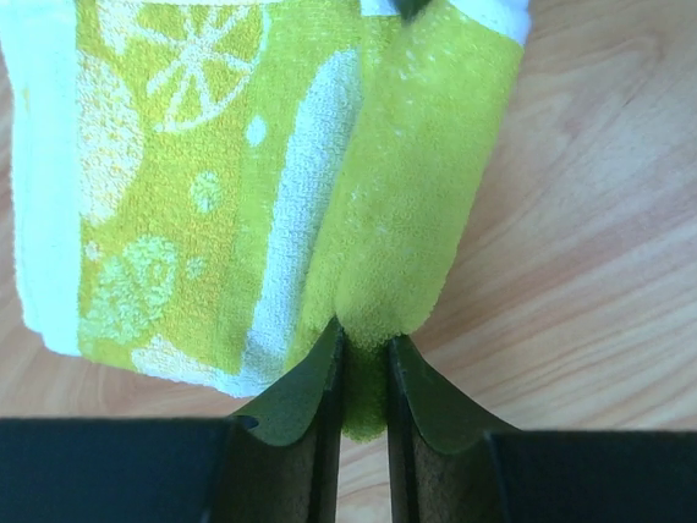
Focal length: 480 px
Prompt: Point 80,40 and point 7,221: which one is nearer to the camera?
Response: Looking at point 80,40 and point 7,221, the camera sits closer to point 80,40.

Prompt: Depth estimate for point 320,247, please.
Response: Looking through the camera, point 320,247 is about 5.4 inches away.

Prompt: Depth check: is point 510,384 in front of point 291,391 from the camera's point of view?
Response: no

